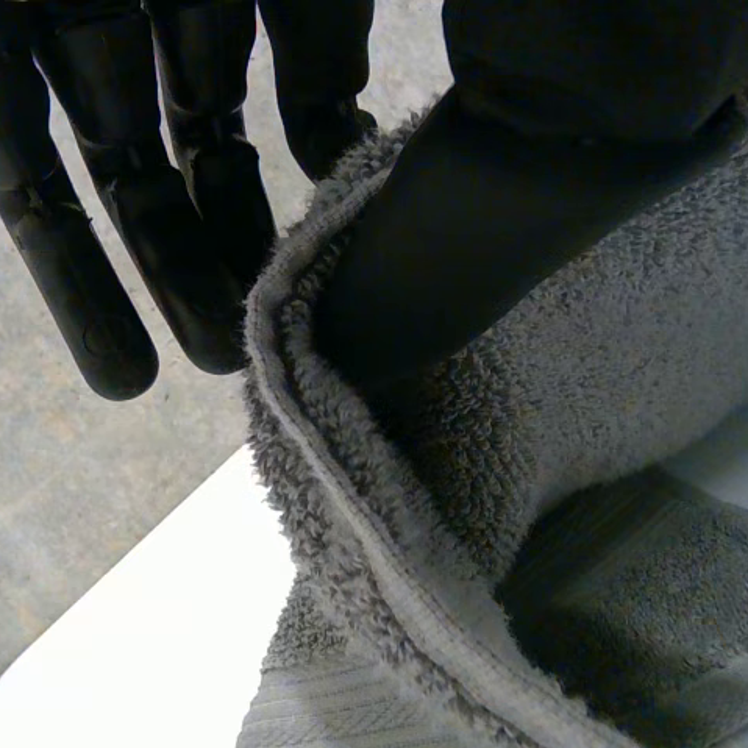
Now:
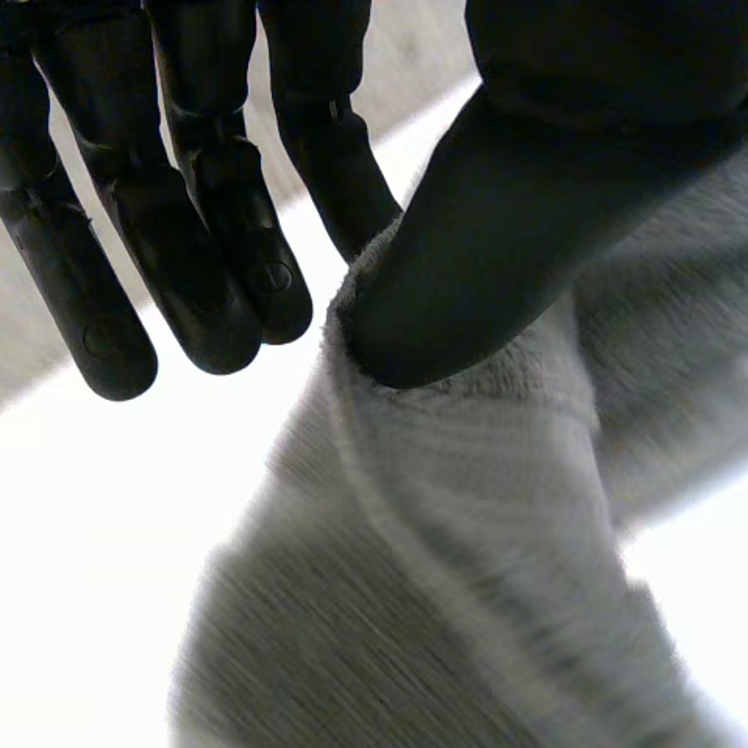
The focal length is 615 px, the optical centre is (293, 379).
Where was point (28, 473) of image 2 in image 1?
[125, 660]
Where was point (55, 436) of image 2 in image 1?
[148, 616]
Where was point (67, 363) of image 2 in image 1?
[157, 531]
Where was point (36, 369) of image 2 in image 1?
[128, 540]
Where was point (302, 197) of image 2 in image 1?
hidden
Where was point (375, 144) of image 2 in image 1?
hidden
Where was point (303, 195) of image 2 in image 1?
hidden
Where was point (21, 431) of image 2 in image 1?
[116, 611]
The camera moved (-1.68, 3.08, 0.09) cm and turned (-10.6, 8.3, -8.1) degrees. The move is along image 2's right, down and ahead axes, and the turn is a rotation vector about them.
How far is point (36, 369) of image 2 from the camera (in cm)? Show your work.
Same point in image 1: (128, 540)
Lens distortion: small
Corrected for the turn = (128, 540) rotated by (10.6, -8.3, 8.1) degrees = (20, 397)
Shift in y = 397 - 369 = 28 px
Pixels from centre = 397 - 379 = 18 px
Depth = (focal length × move down - pixels from centre × move ahead) / shift = (615 × 3.08 - 18 × 0.09) / 28 = (1894.2 - 1.62) / 28 = 1892.58 / 28 = 67.6 cm
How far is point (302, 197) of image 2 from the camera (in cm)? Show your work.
Same point in image 1: hidden, so can't triangulate
Estimated depth ≈ 71.5 cm
